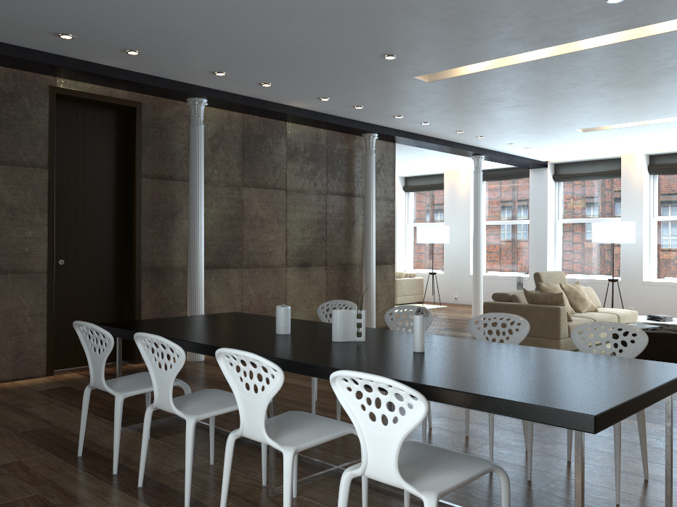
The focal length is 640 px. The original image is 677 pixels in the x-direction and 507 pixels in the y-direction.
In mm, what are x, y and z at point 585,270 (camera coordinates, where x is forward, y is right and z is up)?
(12791, 4902, -344)

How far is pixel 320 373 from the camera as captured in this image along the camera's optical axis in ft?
9.43

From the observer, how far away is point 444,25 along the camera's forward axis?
197 inches

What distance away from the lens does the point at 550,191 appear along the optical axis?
1305 centimetres

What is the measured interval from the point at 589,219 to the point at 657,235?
51.3 inches

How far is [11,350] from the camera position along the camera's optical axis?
5.96 m

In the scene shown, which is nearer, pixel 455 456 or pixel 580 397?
pixel 580 397

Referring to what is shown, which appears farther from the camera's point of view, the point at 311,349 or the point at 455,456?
the point at 311,349

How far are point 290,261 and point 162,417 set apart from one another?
395 centimetres

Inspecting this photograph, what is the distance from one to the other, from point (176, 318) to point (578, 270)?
10143 millimetres

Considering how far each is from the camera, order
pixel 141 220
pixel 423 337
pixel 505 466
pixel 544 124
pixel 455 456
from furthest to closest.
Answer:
pixel 544 124
pixel 141 220
pixel 505 466
pixel 423 337
pixel 455 456

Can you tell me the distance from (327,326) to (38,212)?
11.3ft

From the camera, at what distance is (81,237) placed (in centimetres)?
667

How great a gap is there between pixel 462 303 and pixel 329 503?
11.5 meters

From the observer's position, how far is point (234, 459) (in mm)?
3823

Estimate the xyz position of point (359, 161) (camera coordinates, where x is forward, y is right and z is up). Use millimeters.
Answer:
(9453, 304, 1357)

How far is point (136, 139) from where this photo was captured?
6853 millimetres

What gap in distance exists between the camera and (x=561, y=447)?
4.09 metres

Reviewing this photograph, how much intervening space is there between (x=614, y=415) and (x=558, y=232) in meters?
11.6

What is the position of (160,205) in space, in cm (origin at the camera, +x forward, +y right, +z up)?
(707, -196, 53)

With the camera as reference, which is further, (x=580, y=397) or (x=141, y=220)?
(x=141, y=220)

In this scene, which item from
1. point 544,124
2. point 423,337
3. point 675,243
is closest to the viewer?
point 423,337

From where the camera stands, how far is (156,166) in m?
7.03
